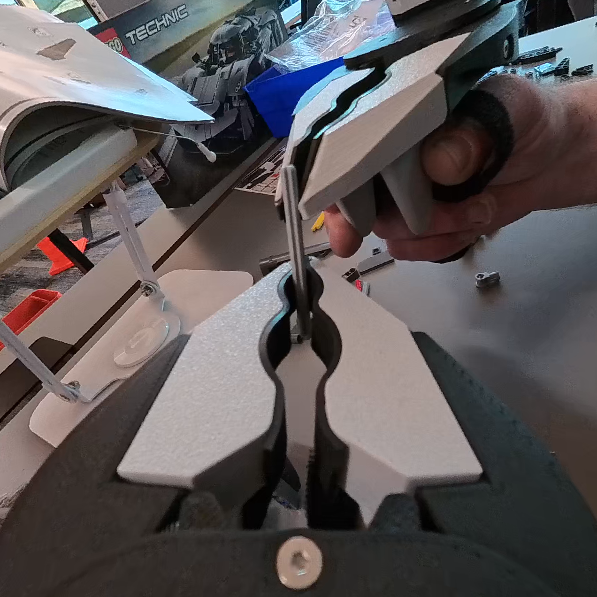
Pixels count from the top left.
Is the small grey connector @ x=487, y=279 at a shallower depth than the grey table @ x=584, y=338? No.
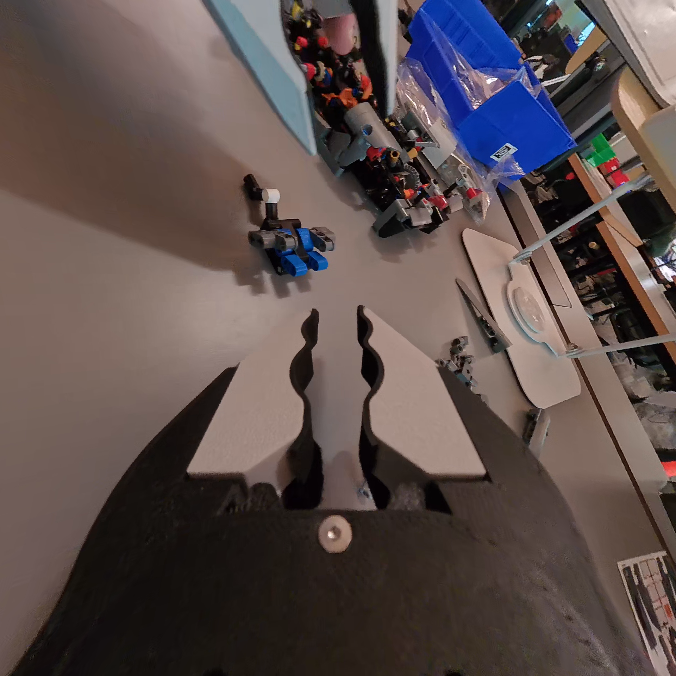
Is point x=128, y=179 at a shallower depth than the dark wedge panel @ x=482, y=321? Yes.
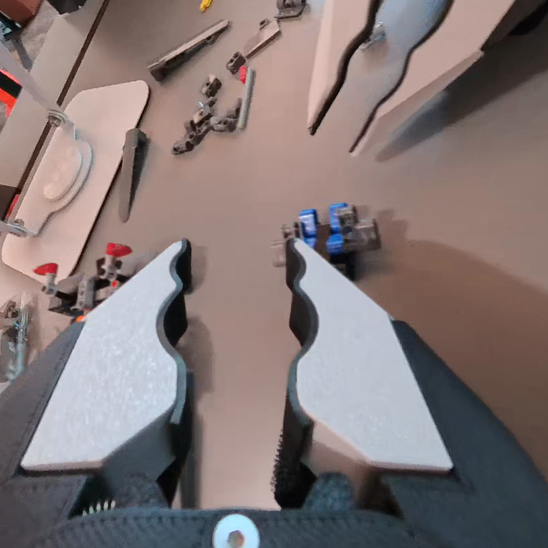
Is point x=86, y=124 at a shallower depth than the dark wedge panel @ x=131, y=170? No.
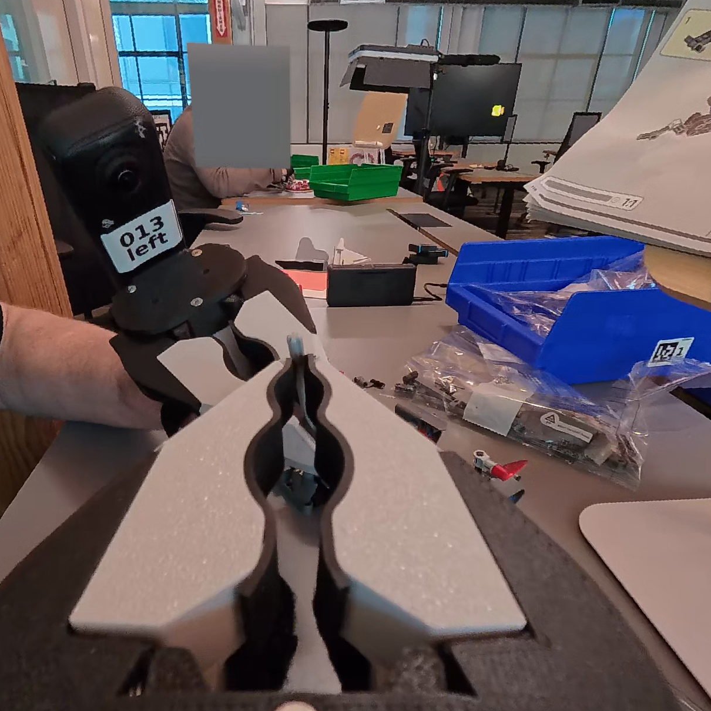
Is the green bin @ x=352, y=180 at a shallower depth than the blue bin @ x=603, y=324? No.
